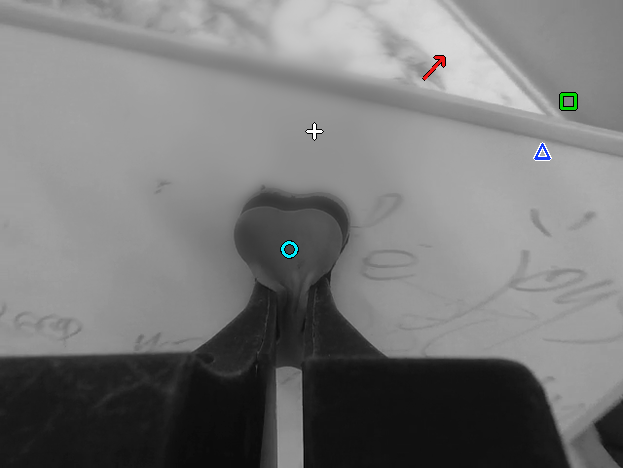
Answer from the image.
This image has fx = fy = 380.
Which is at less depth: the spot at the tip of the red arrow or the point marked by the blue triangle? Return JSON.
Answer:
{"answer": "point marked by the blue triangle"}
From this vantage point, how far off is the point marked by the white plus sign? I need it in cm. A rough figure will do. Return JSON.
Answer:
{"answer_cm": 14}
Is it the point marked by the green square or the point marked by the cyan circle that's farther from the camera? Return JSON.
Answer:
{"answer": "point marked by the green square"}
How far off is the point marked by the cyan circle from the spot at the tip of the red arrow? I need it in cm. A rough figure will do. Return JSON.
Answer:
{"answer_cm": 37}
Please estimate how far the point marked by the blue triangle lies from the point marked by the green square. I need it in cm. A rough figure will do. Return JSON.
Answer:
{"answer_cm": 32}
